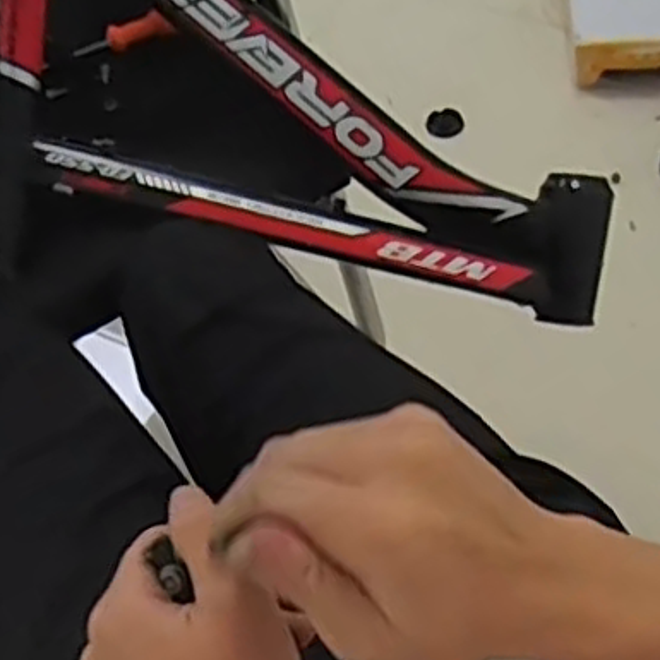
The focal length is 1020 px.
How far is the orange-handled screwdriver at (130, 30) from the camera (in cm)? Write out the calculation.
Opposite edges: (73, 55), (170, 21)
Actual span across the view ≈ 9.2 cm
Apparent span = √((170 − 73)² + (55 − 21)²) = 103 px
Depth = focal length × actual span ÷ apparent span = 1020 × 9.2 ÷ 103 = 91.1 cm
